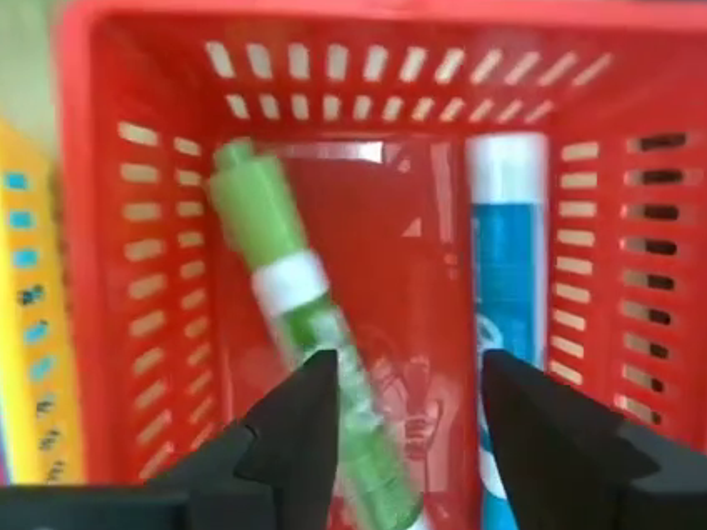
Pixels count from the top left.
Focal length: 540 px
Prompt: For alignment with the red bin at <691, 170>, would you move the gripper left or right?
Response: With the gripper as reference, the red bin at <691, 170> sits to the right.

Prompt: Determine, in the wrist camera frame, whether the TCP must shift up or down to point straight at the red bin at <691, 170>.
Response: Going by the hand-eye camera, the hand must shift toward the red bin at <691, 170> up.

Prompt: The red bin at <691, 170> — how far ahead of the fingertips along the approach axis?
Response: Looking down the gripper's axis, the fingertips are behind the red bin at <691, 170> by 0.7 centimetres.

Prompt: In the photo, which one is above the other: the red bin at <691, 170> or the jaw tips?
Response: In the photo, the red bin at <691, 170> is above the jaw tips.

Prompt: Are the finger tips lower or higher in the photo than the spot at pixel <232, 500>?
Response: The finger tips are higher in the photo.

